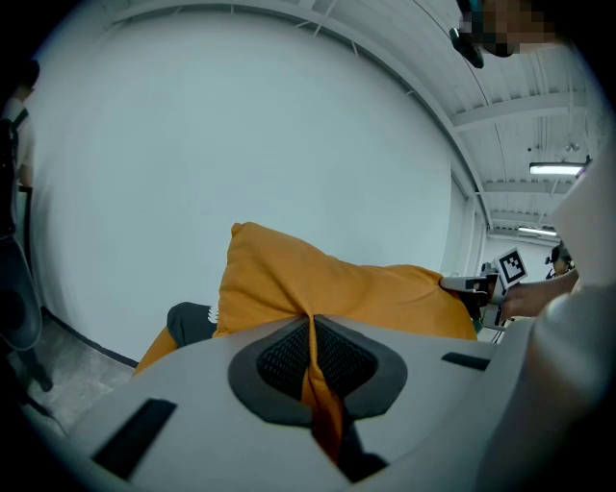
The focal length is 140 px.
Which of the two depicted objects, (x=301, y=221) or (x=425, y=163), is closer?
(x=301, y=221)

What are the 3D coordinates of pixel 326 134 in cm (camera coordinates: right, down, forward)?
(8.4, -59.5, 65.3)

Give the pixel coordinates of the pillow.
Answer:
(331, 287)

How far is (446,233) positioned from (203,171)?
220.2 centimetres

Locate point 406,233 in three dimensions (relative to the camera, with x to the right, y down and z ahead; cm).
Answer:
(72.7, -9.0, 98.3)

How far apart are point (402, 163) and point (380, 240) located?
0.631 metres

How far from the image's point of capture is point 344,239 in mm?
772

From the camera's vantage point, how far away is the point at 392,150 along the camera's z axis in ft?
2.750

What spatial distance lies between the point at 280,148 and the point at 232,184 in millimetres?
275

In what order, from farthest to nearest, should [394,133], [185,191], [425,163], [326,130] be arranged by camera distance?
[425,163] → [394,133] → [326,130] → [185,191]

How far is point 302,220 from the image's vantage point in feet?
2.209

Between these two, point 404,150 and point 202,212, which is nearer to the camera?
point 202,212

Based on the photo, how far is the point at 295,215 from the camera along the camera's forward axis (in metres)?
0.658

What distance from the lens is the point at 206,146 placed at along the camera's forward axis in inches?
18.21

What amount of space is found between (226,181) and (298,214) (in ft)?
1.143

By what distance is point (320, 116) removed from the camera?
24.58 inches

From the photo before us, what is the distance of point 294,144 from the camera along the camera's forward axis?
60.3cm

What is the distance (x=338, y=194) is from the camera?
2.376 ft
